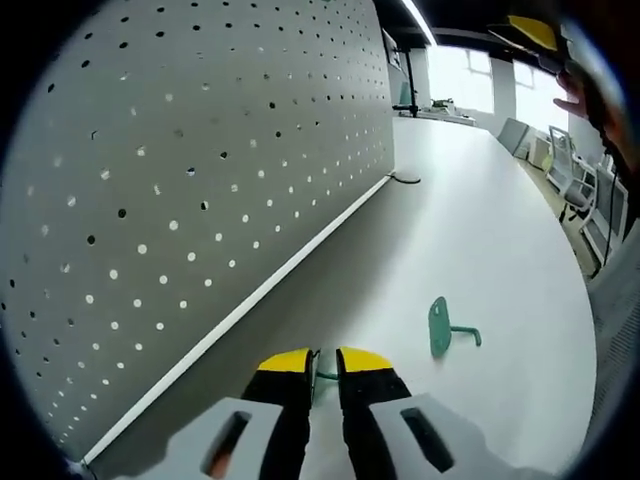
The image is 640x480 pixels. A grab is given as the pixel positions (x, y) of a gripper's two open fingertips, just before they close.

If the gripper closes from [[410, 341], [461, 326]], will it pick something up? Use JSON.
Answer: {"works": true}

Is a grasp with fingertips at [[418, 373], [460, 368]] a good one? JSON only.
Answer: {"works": false, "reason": "misses"}

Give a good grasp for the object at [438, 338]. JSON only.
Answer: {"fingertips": [[416, 330], [454, 328]]}

